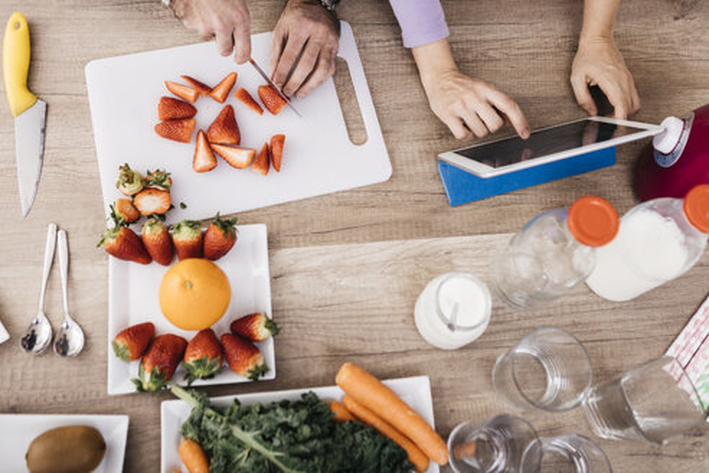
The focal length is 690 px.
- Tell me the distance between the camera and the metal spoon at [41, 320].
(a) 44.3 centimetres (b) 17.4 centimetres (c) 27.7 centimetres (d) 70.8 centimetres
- d
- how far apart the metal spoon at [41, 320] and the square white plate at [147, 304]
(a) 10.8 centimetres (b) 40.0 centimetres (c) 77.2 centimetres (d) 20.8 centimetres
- a
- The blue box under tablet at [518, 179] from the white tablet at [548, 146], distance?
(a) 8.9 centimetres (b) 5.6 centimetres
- b
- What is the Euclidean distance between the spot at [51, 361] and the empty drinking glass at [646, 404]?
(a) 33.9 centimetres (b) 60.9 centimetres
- b
